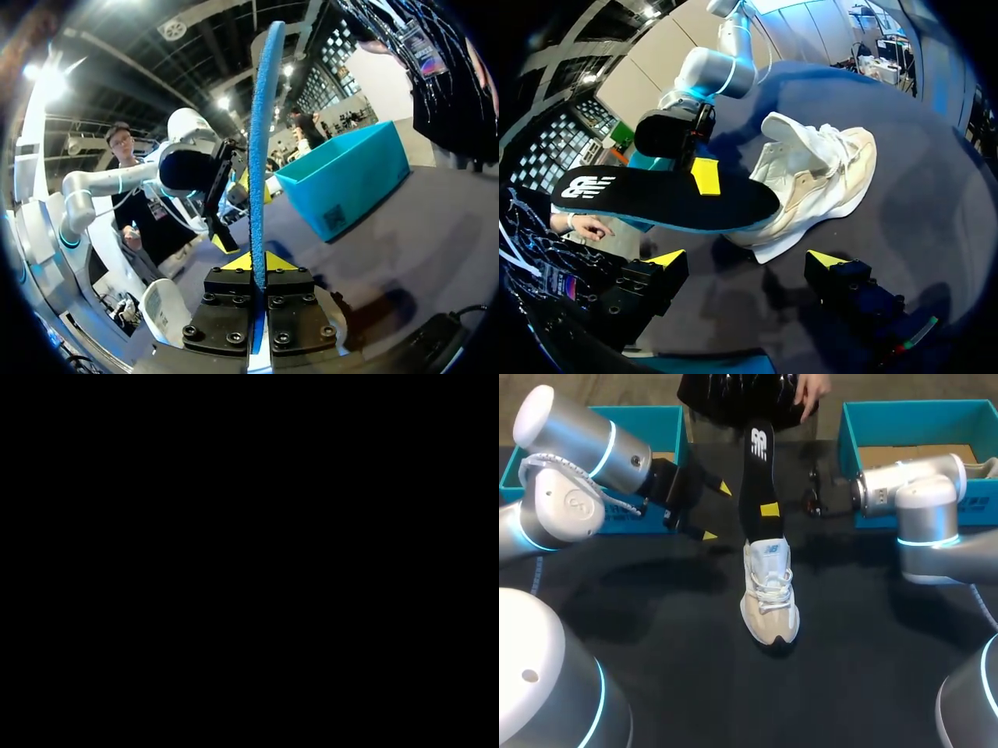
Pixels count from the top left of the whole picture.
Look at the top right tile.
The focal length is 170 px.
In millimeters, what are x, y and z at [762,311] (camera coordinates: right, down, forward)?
(23, 184, 202)

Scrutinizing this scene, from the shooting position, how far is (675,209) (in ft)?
0.413

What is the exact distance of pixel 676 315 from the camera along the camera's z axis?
0.842 ft

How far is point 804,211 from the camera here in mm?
181

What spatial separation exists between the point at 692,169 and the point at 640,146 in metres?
0.103

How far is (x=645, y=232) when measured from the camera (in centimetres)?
47.2

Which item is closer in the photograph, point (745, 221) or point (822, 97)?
point (745, 221)

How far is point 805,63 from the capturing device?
592mm

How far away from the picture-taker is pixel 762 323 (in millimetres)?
190

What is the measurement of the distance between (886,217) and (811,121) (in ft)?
0.932

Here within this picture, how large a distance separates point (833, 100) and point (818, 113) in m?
0.079

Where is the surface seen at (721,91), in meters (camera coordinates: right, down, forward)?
(-0.050, -0.198, 0.279)

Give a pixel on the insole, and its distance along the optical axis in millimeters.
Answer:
[663, 202], 124 millimeters

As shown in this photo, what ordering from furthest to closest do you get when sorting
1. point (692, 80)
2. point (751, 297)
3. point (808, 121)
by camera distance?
1. point (808, 121)
2. point (692, 80)
3. point (751, 297)

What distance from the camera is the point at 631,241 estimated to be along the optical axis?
209.0 centimetres

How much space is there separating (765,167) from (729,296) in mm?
220

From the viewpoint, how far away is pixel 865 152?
7.32 inches

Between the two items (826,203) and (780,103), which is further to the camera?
(780,103)
